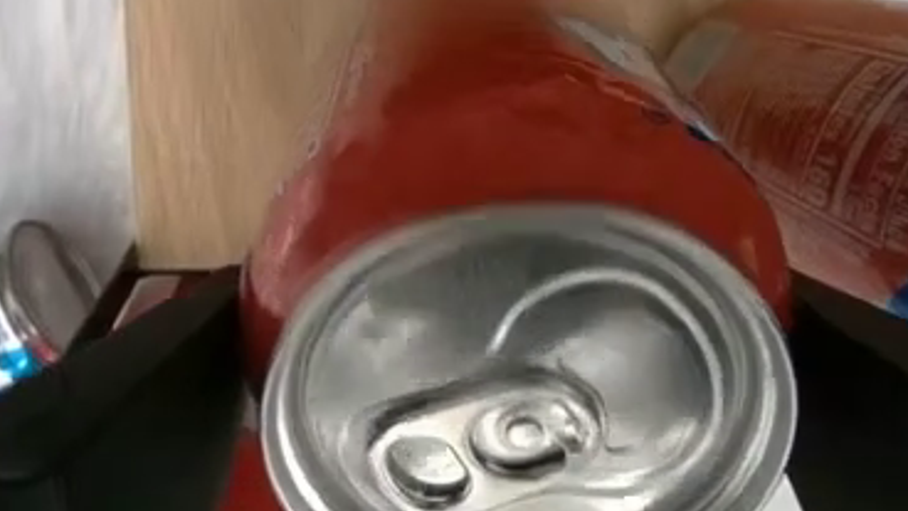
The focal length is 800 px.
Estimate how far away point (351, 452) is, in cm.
8.0
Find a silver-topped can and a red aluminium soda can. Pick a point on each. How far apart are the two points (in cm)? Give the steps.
Silver-topped can: at (531, 420), depth: about 7.8 cm
Red aluminium soda can: at (514, 294), depth: about 7.6 cm
Gap across the image: about 1.3 cm
Depth gap = 7.8 - 7.6 = 0.2 cm
Straight-line distance = sqrt(gap across the image^2 + depth gap^2) = sqrt(1.3^2 + 0.2^2) = 1.3 cm
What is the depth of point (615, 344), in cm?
7.7
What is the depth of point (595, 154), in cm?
7.6
